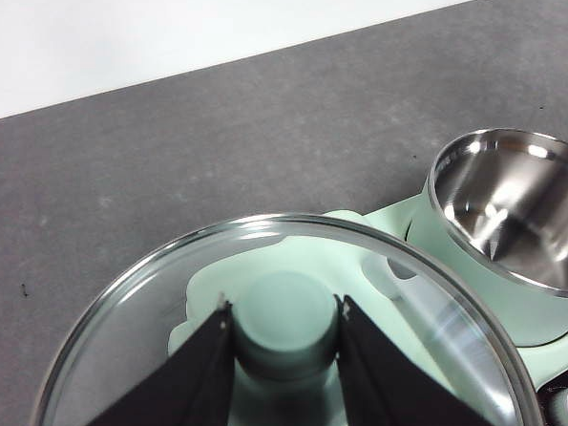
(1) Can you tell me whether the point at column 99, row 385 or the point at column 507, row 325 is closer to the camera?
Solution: point at column 99, row 385
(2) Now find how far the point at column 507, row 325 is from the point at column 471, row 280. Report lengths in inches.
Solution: 1.8
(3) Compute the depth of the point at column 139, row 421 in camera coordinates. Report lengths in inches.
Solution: 2.8
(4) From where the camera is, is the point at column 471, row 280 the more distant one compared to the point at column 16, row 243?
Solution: Nope.
